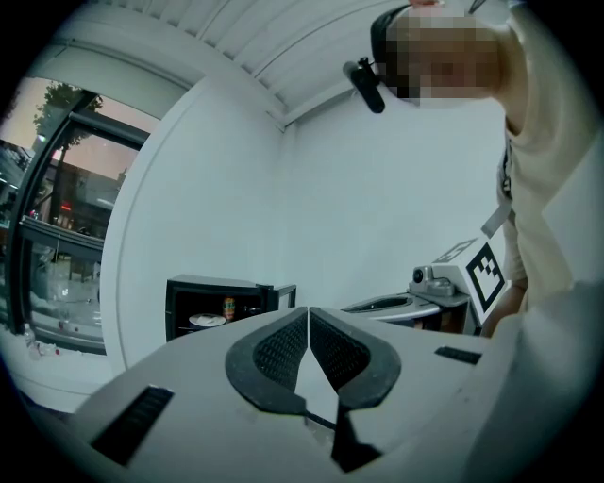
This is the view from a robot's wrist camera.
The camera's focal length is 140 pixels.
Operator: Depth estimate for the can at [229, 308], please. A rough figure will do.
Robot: About 58 centimeters.
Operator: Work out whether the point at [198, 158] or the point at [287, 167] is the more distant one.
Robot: The point at [287, 167].
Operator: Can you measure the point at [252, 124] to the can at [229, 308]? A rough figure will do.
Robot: About 148 centimeters.
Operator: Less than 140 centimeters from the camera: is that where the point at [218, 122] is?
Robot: Yep.
